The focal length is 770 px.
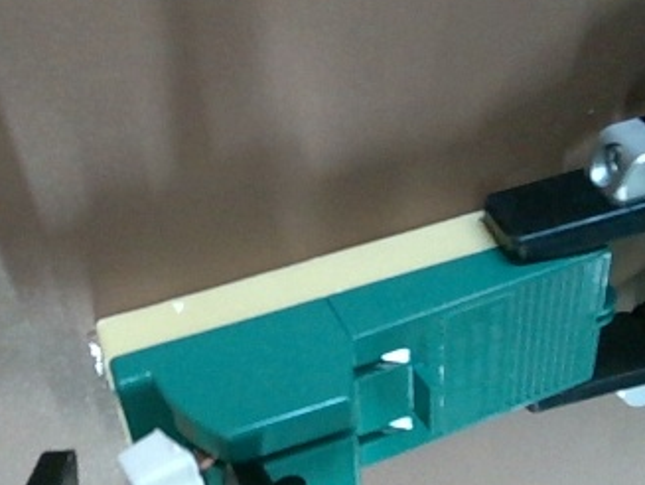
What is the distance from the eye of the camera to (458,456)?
0.259m

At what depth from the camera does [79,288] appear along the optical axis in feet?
0.564

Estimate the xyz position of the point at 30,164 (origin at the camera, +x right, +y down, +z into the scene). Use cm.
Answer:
(-6.1, -1.6, 15.2)

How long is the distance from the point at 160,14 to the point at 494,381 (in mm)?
119

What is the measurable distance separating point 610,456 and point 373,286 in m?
0.154

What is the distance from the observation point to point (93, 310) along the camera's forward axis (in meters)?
0.176

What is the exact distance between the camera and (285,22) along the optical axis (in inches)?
6.20

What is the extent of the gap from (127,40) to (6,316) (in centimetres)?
7.0

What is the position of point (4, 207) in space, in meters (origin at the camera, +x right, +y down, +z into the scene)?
(-0.067, -0.007, 0.154)

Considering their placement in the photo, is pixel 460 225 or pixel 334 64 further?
pixel 460 225

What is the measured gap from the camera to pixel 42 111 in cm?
14.7

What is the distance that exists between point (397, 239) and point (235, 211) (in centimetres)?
4.4

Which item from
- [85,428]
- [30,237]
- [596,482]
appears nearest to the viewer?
[30,237]

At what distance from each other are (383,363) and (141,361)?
56 millimetres

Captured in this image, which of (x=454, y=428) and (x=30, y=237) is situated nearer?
(x=30, y=237)

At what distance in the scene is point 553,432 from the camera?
0.886 ft

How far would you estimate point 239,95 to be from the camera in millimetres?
162

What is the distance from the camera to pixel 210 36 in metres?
0.153

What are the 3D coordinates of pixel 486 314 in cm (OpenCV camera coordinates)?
(3.7, 1.7, 18.4)

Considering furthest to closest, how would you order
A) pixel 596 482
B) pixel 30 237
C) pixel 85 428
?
1. pixel 596 482
2. pixel 85 428
3. pixel 30 237

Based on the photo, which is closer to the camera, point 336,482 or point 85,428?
point 336,482

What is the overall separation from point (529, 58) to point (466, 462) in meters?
0.138

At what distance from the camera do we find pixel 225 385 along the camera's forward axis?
162 millimetres
